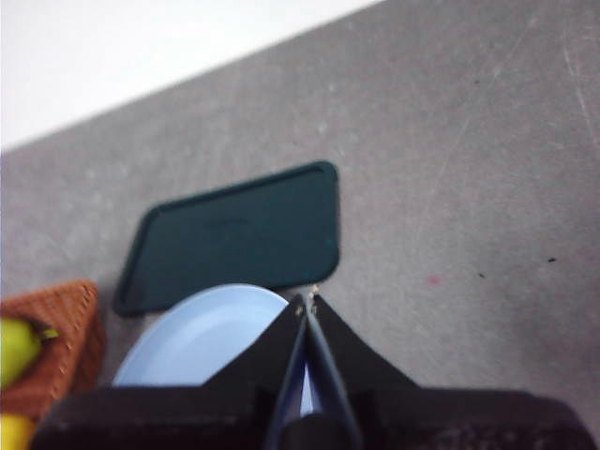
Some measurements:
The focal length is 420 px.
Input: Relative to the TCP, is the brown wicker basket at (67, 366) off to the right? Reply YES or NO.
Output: NO
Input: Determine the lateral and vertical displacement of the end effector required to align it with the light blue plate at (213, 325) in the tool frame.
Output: left by 9.3 cm, then down by 17.3 cm
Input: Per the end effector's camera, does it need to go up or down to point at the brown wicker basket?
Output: down
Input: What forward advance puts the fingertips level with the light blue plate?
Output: roughly 24.9 cm
